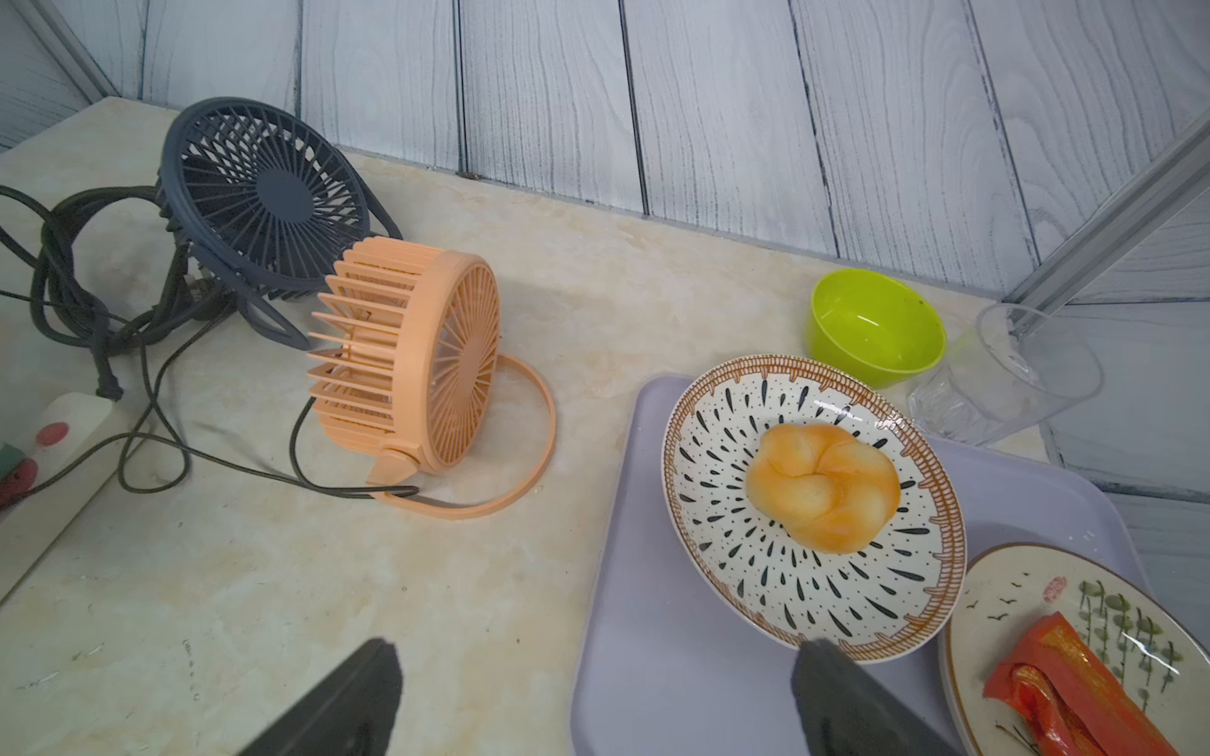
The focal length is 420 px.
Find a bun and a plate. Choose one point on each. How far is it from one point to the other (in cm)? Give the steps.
Bun: pixel (821, 479), depth ≈ 28.0 cm
Plate: pixel (876, 600), depth ≈ 26.7 cm
Gap across the image ≈ 7.4 cm
Depth gap = 28.0 - 26.7 = 1.3 cm
Total distance = √(gap across the image² + depth gap²) = √(7.4² + 1.3²) = 7.5 cm
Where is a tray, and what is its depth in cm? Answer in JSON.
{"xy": [682, 678], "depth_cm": 25.2}
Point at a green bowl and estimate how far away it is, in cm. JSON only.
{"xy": [876, 332], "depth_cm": 39.5}
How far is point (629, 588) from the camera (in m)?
0.275
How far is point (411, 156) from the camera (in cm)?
50.9
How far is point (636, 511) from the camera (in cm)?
30.1
